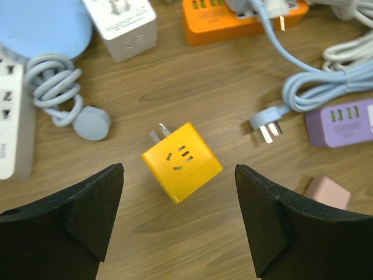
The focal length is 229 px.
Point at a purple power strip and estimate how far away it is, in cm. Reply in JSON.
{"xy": [344, 122], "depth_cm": 26.7}
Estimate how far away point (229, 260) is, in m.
0.27
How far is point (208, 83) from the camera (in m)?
0.29
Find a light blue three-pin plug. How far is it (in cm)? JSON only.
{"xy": [265, 125], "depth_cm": 27.1}
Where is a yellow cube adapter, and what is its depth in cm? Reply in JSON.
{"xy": [182, 160], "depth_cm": 21.8}
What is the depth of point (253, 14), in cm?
27.9
